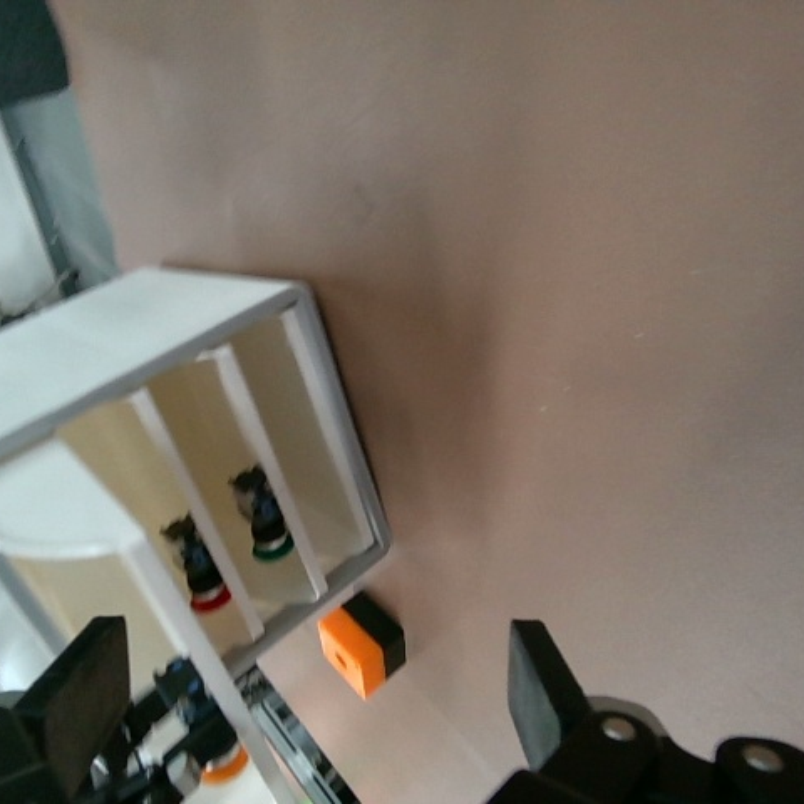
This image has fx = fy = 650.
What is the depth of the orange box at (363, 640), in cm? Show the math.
Real size: about 8.8 cm
Opposite edges: (335, 667), (389, 616)
Size in pixels = sqrt((389 - 335)^2 + (667 - 616)^2) = 74 px
Distance = focal length * real size / size in pixels = 650 * 8.8 / 74 = 77.3 cm
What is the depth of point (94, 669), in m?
0.13
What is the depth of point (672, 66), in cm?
23.8
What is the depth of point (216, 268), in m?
0.64
